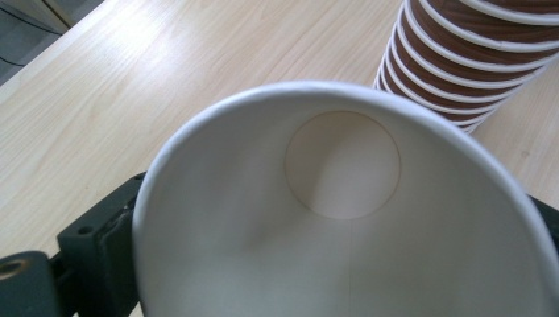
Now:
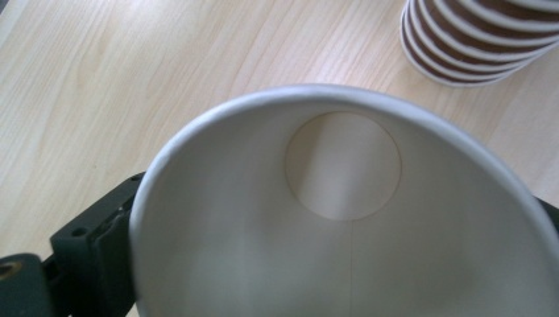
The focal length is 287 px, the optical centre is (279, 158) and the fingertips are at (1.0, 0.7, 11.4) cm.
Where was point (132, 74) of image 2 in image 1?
[142, 111]
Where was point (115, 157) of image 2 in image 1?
[108, 181]
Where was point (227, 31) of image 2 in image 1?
[230, 86]
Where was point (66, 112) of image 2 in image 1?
[73, 137]
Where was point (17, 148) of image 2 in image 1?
[15, 164]
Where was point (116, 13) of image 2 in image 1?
[139, 64]
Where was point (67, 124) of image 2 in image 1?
[71, 148]
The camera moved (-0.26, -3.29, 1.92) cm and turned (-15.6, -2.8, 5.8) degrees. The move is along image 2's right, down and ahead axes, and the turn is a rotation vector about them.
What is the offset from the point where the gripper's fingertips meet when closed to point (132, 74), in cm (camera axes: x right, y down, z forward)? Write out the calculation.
In image 1: (142, 111)
Lens distortion: small
Corrected for the turn = (142, 111) rotated by (15.6, 2.8, -5.8) degrees = (141, 42)
Disparity in y = 42 - 74 = -32 px
Pixels from centre = 42 - 158 = -116 px
Depth = (focal length * move down - pixels from centre * move ahead) / disparity = (287 * (-3.29) - (-116) * 1.92) / (-32) = (-944.23 - (-222.72)) / (-32) = -721.51 / (-32) = 22.5 cm
Right of the camera = (x - centre x) * depth / focal length = (132 - 279) * 22.5 / 287 = -11.5 cm
Down from the camera = (y - centre y) * depth / focal length = (74 - 158) * 22.5 / 287 = -6.6 cm
Offset = (right, down, depth) - fingertips = (-11.5, -6.6, 22.5) - (1.0, 0.7, 11.4) = (-12.5, -7.3, 11.1) cm
Between the fingers? no
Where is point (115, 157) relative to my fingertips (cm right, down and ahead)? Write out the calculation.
In image 1: (108, 181)
Lens distortion: small
Corrected for the turn = (108, 181) rotated by (15.6, 2.8, -5.8) degrees = (125, 119)
Disparity in y = 119 - 157 = -38 px
Pixels from centre = 119 - 158 = -39 px
Depth = (focal length * move down - pixels from centre * move ahead) / disparity = (287 * (-3.29) - (-39) * 1.92) / (-38) = (-944.23 - (-74.88)) / (-38) = -869.35 / (-38) = 22.9 cm
Right of the camera = (x - centre x) * depth / focal length = (115 - 279) * 22.9 / 287 = -13.1 cm
Down from the camera = (y - centre y) * depth / focal length = (157 - 158) * 22.9 / 287 = -0.1 cm
Offset = (right, down, depth) - fingertips = (-13.1, -0.1, 22.9) - (1.0, 0.7, 11.4) = (-14.1, -0.8, 11.5) cm
Between the fingers? no
